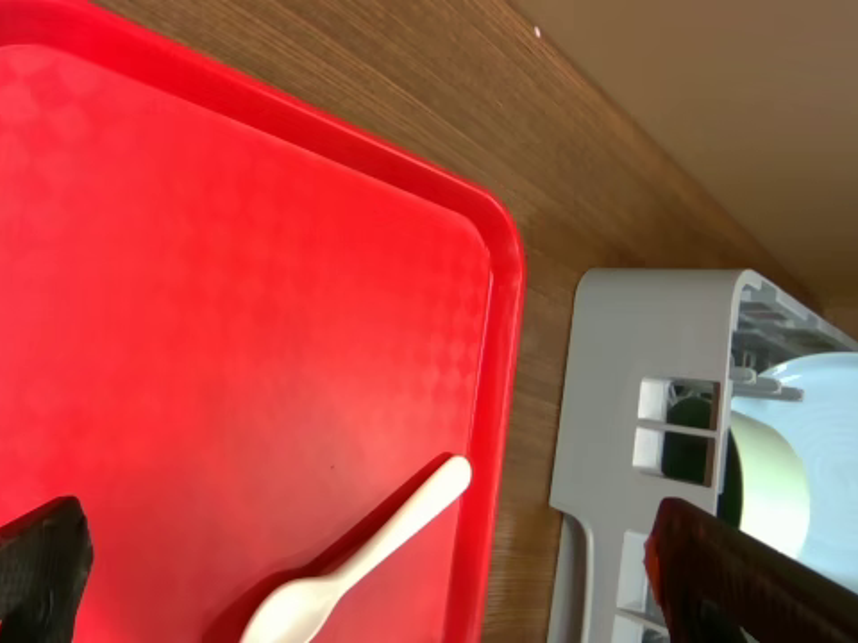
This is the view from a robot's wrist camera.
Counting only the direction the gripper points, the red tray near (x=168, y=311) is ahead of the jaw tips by 137 mm.
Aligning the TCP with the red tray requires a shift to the left.
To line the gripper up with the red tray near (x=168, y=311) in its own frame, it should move 81 mm left and 25 mm down.
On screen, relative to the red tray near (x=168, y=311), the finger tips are lower.
